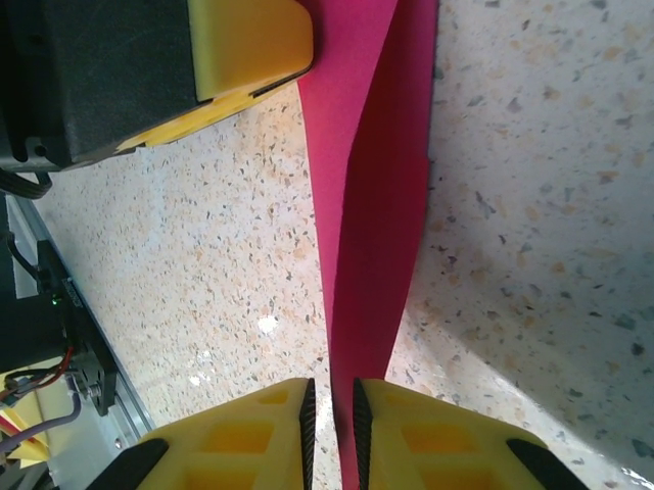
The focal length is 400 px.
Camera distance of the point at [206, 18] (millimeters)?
90 millimeters.
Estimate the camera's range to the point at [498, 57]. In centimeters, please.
8.7 centimeters.
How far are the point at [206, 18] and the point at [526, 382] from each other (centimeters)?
11.3 centimeters.
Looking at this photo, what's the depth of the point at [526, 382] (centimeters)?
9.5 centimeters.
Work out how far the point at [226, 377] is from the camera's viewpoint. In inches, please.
7.8 inches.
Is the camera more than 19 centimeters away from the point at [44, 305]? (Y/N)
Y.
